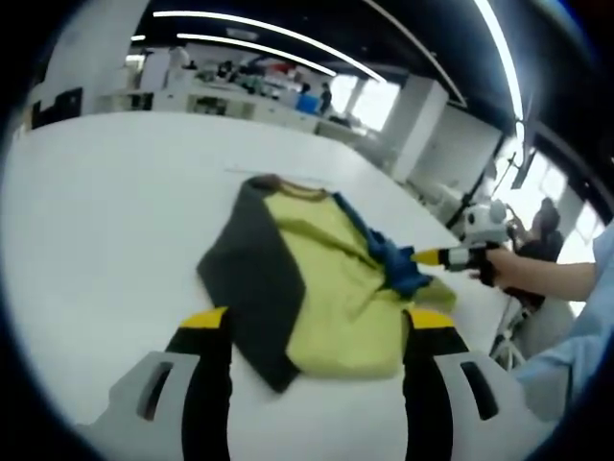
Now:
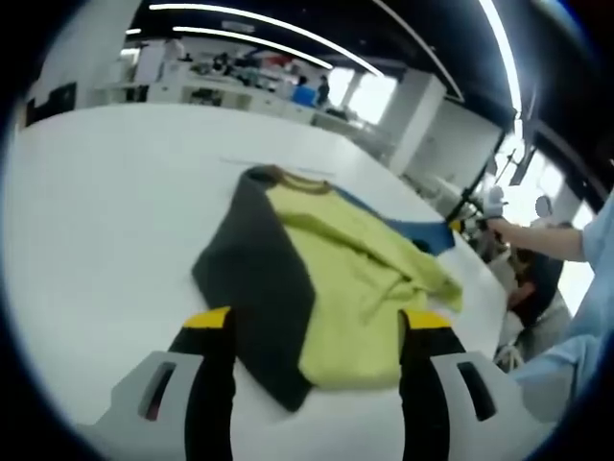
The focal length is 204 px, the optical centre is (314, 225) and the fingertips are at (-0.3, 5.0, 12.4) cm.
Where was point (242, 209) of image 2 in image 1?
[242, 215]
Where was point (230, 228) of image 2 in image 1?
[231, 232]
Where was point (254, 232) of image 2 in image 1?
[253, 236]
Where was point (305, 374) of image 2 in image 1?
[293, 361]
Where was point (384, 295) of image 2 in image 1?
[371, 295]
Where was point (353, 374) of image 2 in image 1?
[339, 364]
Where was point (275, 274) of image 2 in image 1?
[270, 273]
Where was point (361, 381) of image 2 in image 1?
[346, 371]
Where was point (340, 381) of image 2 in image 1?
[325, 370]
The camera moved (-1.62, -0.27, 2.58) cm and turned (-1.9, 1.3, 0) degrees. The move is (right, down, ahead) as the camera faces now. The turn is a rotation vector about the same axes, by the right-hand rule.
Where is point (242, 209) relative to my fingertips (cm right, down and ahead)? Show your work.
Match in image 1: (242, 215)
Lens distortion: small
Corrected for the turn = (242, 215) rotated by (1.9, -1.3, 0) degrees = (237, 208)
Shift in x = 237 − 242 = -5 px, too small to triangulate
Depth ≈ 26.0 cm
Right of the camera ≈ -9.7 cm
Down from the camera ≈ -2.1 cm
From the fingertips = (right, down, depth) − fingertips = (-9.7, -2.1, 26.0) − (-0.3, 5.0, 12.4) = (-9.4, -7.1, 13.6) cm
If I closed now, would that point be between the fingertips? no
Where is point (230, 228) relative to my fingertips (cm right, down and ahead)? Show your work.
Match in image 1: (231, 232)
Lens distortion: small
Corrected for the turn = (231, 232) rotated by (1.9, -1.3, 0) degrees = (226, 225)
Shift in x = 226 − 230 = -4 px, too small to triangulate
Depth ≈ 23.2 cm
Right of the camera ≈ -10.2 cm
Down from the camera ≈ 0.3 cm
From the fingertips = (right, down, depth) − fingertips = (-10.2, 0.3, 23.2) − (-0.3, 5.0, 12.4) = (-9.9, -4.7, 10.8) cm
If I closed now, would that point be between the fingertips? no
